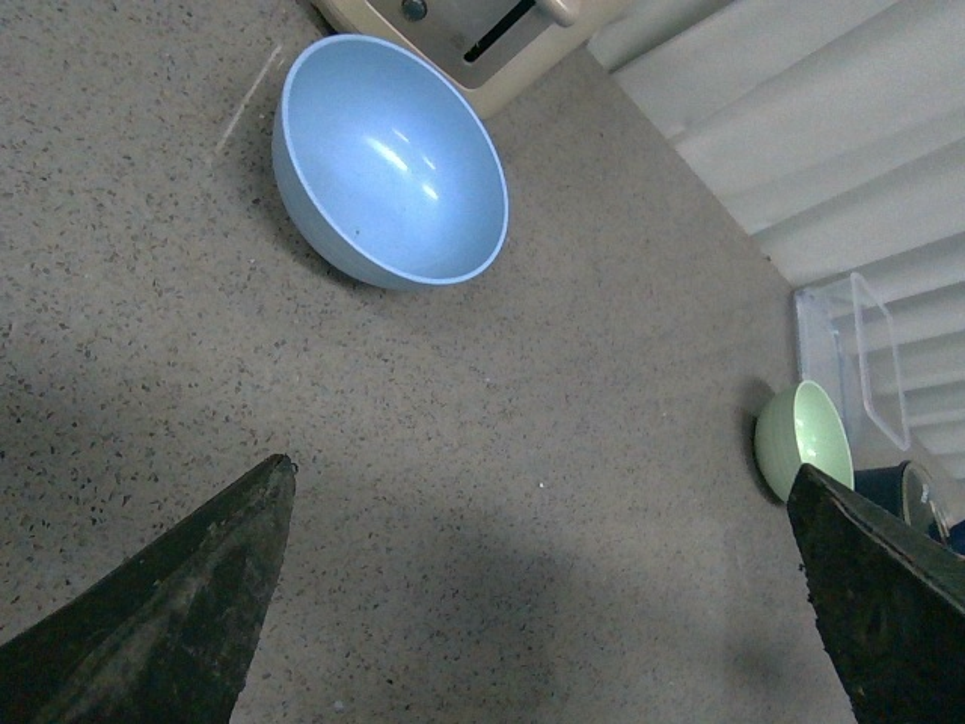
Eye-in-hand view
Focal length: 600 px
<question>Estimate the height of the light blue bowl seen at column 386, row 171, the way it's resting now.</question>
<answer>5.5 centimeters</answer>
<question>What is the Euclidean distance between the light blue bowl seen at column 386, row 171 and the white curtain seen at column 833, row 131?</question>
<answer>48.7 centimeters</answer>
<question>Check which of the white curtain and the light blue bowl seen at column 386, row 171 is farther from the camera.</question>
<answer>the white curtain</answer>
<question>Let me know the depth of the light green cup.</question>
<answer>62.9 centimeters</answer>
